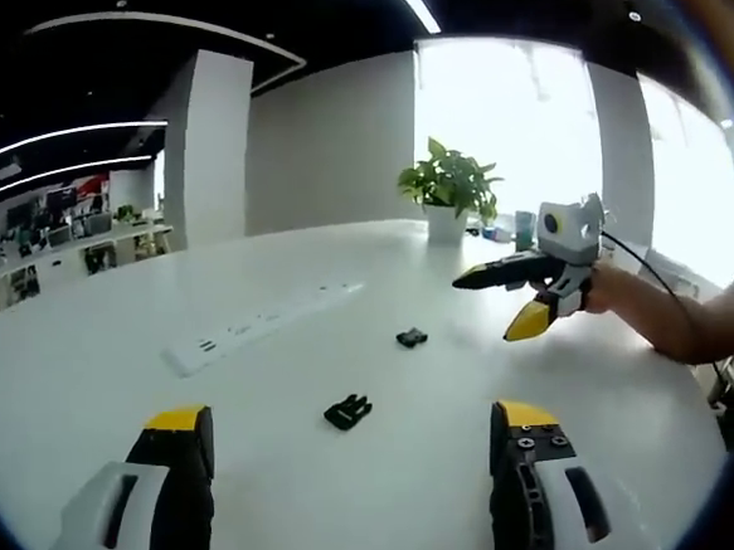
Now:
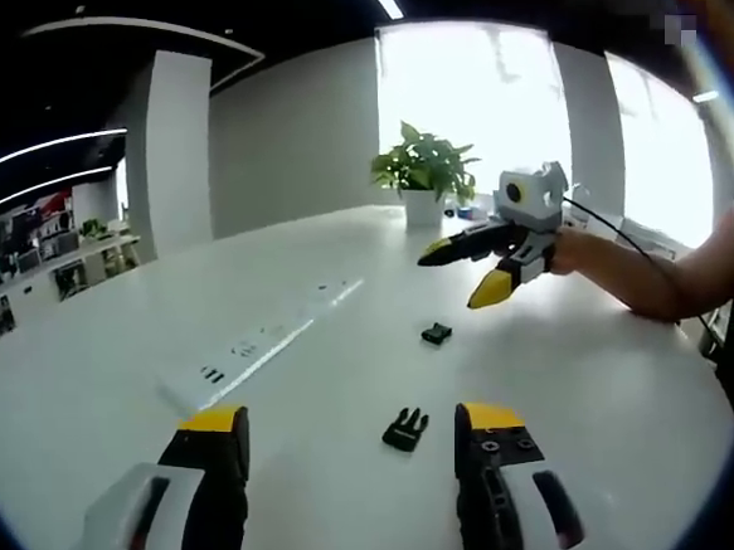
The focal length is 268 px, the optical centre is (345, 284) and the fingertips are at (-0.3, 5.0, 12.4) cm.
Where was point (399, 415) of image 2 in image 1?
[347, 399]
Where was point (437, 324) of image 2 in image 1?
[416, 329]
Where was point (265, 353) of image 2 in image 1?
[256, 334]
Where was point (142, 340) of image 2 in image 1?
[157, 314]
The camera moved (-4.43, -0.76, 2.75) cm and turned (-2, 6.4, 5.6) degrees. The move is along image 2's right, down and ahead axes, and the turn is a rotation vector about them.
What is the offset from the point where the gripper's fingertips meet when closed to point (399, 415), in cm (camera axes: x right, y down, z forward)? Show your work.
Match in image 1: (347, 399)
Lens distortion: large, but it has little effect on this depth
Corrected for the turn = (347, 399) rotated by (2, -6.4, -5.6) degrees = (328, 389)
Disparity in x = 328 - 399 = -71 px
Pixels from centre = 328 - 345 = -17 px
Depth = (focal length * move right - pixels from centre * move ahead) / disparity = (268 * (-4.43) - (-17) * 2.75) / (-71) = (-1187.24 - (-46.75)) / (-71) = -1140.49 / (-71) = 16.1 cm
Right of the camera ≈ 3.6 cm
Down from the camera ≈ 8.7 cm
From the fingertips = (right, down, depth) - fingertips = (3.6, 8.7, 16.1) - (-0.3, 5.0, 12.4) = (3.9, 3.7, 3.7) cm
Is that point where the fingertips would close? no
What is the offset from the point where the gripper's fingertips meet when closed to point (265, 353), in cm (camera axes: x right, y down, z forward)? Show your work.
Match in image 1: (256, 334)
Lens distortion: small
Corrected for the turn = (256, 334) rotated by (2, -6.4, -5.6) degrees = (227, 337)
Disparity in x = 227 - 265 = -38 px
Pixels from centre = 227 - 345 = -118 px
Depth = (focal length * move right - pixels from centre * move ahead) / disparity = (268 * (-4.43) - (-118) * 2.75) / (-38) = (-1187.24 - (-324.5)) / (-38) = -862.74 / (-38) = 22.7 cm
Right of the camera ≈ -7.3 cm
Down from the camera ≈ 6.2 cm
From the fingertips = (right, down, depth) - fingertips = (-7.3, 6.2, 22.7) - (-0.3, 5.0, 12.4) = (-7.0, 1.2, 10.3) cm
Is that point where the fingertips would close? no
